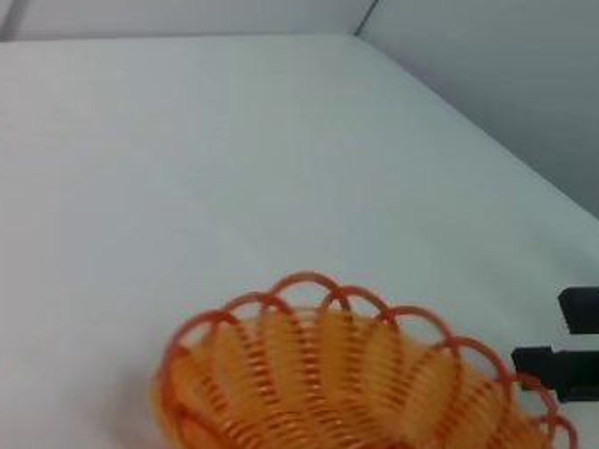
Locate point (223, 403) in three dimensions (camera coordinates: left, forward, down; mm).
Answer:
(29, 405, 68)

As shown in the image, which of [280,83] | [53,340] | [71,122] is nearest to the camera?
[53,340]

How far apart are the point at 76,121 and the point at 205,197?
0.07m

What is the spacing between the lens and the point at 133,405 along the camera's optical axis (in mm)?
380

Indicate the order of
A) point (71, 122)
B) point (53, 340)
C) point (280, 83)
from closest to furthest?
1. point (53, 340)
2. point (71, 122)
3. point (280, 83)

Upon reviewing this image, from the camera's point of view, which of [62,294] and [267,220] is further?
[267,220]

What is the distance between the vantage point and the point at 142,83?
602 mm

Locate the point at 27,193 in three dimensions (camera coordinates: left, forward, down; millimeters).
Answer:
(111, 458, -12)

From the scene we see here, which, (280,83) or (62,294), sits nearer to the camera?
(62,294)

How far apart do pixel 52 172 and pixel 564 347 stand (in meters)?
0.29

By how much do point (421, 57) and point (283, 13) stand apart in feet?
0.49

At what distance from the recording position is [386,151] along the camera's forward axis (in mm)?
707

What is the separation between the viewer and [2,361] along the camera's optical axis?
368mm

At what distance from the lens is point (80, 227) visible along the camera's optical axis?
45.6cm

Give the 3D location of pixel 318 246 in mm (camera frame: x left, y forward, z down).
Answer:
(-10, 549, 11)

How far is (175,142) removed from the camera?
1.854ft

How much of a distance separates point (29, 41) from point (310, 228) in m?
0.17

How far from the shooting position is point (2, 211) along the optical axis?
17.30 inches

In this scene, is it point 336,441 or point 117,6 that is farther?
point 117,6

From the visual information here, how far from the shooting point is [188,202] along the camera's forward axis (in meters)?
0.52

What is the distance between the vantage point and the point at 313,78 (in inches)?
29.40

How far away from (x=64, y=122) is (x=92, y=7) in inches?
4.44

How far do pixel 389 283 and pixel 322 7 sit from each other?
31.6 cm
